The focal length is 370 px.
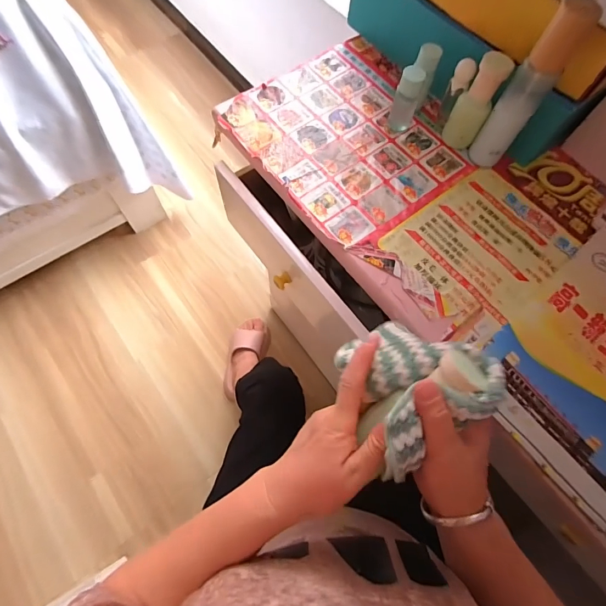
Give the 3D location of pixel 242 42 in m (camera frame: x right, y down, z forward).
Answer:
(-0.218, -0.935, 1.314)

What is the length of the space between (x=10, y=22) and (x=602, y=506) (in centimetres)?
112.6

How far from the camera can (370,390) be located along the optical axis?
280 millimetres

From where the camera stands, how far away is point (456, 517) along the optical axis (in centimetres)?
26.3

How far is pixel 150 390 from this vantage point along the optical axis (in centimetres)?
103.9

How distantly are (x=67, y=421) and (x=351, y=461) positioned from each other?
1046mm

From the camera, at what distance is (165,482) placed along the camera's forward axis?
3.170 ft

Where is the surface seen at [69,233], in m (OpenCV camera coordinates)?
(-0.712, -0.212, 1.116)

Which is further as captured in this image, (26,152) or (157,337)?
(157,337)

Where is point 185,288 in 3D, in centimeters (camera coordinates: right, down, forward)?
(-37.7, -4.7, 117.7)

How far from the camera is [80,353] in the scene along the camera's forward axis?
109.4 centimetres

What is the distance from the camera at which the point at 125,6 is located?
174.6 centimetres

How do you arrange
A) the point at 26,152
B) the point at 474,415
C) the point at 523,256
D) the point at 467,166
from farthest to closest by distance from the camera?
the point at 26,152 > the point at 467,166 > the point at 523,256 > the point at 474,415

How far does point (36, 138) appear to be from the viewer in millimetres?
822

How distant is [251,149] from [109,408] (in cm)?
87.4

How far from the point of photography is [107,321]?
112.8 cm

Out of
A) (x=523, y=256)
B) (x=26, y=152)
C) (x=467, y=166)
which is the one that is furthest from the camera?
(x=26, y=152)

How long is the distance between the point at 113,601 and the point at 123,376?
34.46 inches

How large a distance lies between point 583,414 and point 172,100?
5.631ft

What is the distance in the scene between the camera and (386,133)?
496 millimetres

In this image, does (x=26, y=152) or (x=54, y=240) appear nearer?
(x=26, y=152)

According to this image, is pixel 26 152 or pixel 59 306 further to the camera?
pixel 59 306

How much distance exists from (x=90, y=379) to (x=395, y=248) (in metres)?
0.995
